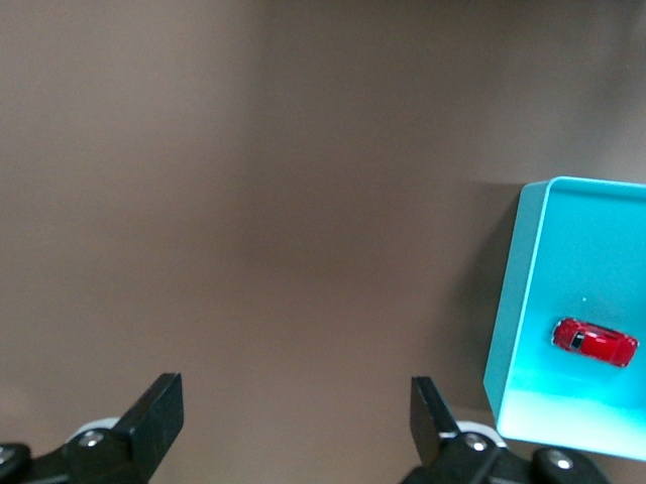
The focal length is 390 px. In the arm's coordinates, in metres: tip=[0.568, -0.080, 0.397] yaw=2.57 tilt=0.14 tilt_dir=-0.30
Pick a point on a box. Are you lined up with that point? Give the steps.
Box: pixel (513, 313)
Spot straight below the gripper: (351, 243)
Offset right in the picture ≈ 0.200 m
Offset up in the picture ≈ -0.075 m
Picture right, in the arm's axes = (cos(yaw), sin(yaw)) = (cos(2.57), sin(2.57)) = (-0.841, 0.541)
Picture up, in the arm's axes = (-sin(yaw), cos(yaw)) = (-0.541, -0.841)
Move = offset right * picture right + offset up * picture up = 0.200 * (-0.841, 0.541) + (-0.075) * (-0.541, -0.841) = (-0.128, 0.171) m
Goal = tip + move = (0.568, -0.080) + (-0.128, 0.171) = (0.440, 0.091) m
Length of the move = sqrt((-0.128)^2 + 0.171^2) = 0.214 m
Lined up (within 0.02 m)? 0.214 >= 0.02, so no
